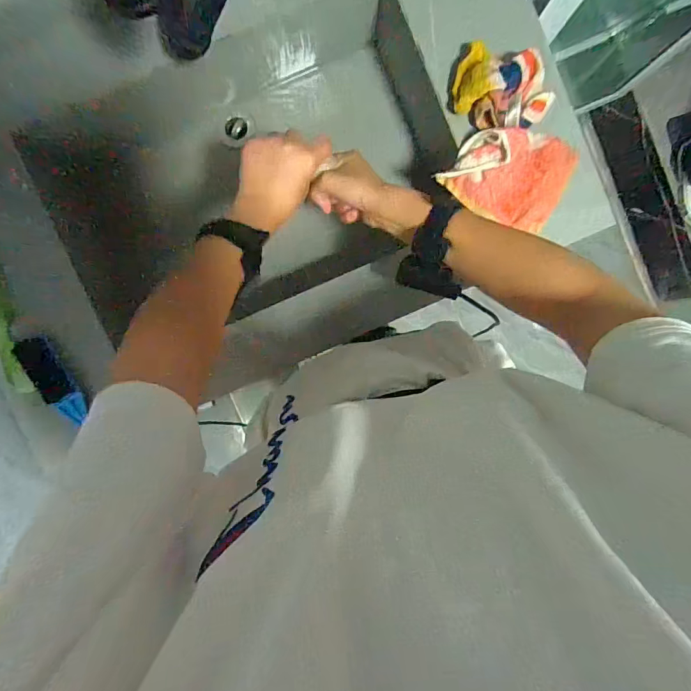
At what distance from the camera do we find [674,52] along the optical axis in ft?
3.457

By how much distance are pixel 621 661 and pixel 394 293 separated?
0.388m

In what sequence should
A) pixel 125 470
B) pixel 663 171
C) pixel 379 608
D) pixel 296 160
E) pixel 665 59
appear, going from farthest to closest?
1. pixel 663 171
2. pixel 665 59
3. pixel 296 160
4. pixel 125 470
5. pixel 379 608

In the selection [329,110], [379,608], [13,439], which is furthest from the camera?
[329,110]

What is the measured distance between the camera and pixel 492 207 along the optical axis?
19.89 inches

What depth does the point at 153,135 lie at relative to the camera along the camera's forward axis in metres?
0.601

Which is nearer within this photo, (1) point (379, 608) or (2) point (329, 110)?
(1) point (379, 608)

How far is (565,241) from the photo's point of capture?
1439 millimetres

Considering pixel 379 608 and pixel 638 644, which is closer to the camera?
pixel 638 644

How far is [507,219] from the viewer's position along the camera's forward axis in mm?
504

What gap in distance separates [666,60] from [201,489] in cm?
149.6

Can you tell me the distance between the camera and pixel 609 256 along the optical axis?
133.7cm

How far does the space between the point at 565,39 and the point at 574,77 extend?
24.0 cm

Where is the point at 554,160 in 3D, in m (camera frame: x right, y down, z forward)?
(0.253, -0.224, 0.506)

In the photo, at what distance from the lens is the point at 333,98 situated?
2.176 feet

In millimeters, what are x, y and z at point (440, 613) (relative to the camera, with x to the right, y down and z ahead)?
(39, 109, 169)

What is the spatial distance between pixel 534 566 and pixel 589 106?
142.2 cm

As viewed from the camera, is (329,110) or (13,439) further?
(329,110)

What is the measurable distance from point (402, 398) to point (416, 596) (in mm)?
158

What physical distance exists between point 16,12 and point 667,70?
143.3 cm

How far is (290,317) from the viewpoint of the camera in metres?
0.489

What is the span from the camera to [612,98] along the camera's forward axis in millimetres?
1226

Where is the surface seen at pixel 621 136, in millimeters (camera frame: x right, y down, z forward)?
(848, -640, 1280)
